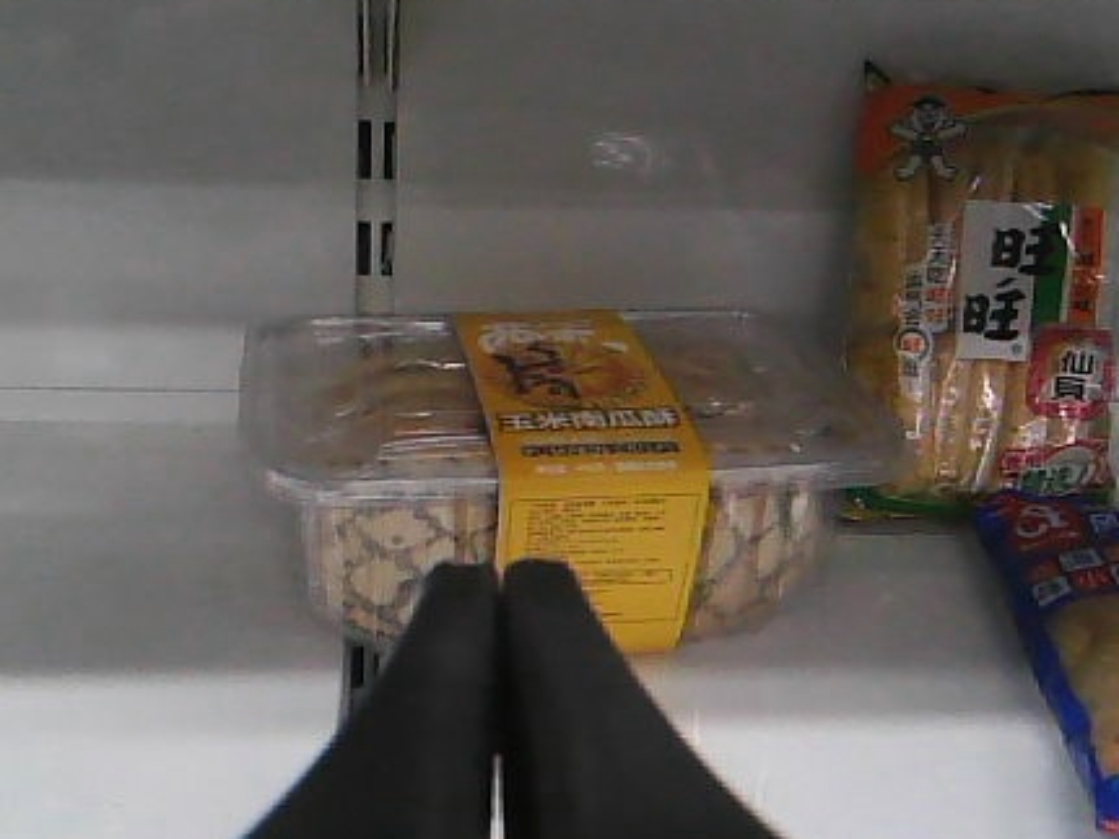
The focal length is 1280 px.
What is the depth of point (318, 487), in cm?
42.3
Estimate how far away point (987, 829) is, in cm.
40.5
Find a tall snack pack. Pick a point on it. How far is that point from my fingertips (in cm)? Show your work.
Where the fingertips would meet: at (501, 658), depth: about 12.0 cm
Tall snack pack: at (985, 188), depth: about 56.1 cm
Forward = object depth - fingertip depth = 56.1 - 12.0 = 44.1 cm
Right of the fingertips: about 21.1 cm
Down from the fingertips: about -9.6 cm
Total distance = sqrt(forward^2 + right^2 + down^2) = sqrt(44.1^2 + 21.1^2 + (-9.6)^2) = 49.8 cm
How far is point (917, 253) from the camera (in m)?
0.563
